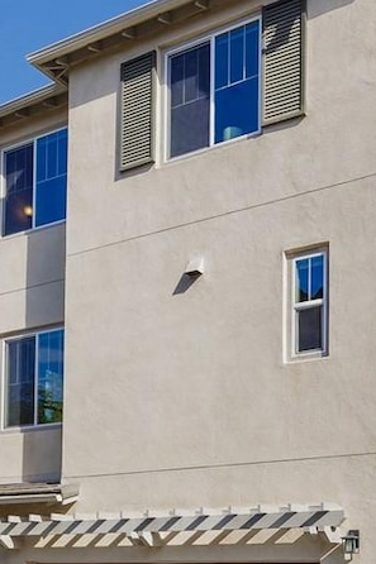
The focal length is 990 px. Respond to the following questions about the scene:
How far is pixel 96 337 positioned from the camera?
14.6 meters

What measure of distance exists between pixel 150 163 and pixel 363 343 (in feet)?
14.9

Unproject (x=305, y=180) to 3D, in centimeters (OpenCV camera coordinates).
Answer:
(149, -127, 1265)

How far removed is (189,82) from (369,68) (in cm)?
304

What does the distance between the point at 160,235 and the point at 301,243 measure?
2.46m

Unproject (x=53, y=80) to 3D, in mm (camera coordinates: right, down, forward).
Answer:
(-2107, -3159, 16266)

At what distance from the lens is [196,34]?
14.4m

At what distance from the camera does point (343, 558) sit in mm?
11143

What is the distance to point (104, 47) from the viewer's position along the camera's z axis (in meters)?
15.4

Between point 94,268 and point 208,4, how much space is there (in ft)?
13.3

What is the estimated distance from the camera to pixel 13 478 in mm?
16098

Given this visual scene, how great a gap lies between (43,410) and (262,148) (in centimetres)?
579

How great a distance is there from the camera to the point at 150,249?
14209 millimetres

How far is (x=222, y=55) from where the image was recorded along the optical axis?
14143 millimetres

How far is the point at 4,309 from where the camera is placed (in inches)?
670

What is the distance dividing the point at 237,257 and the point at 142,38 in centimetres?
388

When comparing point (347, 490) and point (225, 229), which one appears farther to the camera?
point (225, 229)

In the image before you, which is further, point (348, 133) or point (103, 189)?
point (103, 189)

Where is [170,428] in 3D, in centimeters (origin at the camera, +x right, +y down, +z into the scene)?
(-24, 197, 1331)

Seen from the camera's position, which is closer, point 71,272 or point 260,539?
point 260,539

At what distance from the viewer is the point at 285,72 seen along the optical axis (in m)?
13.2
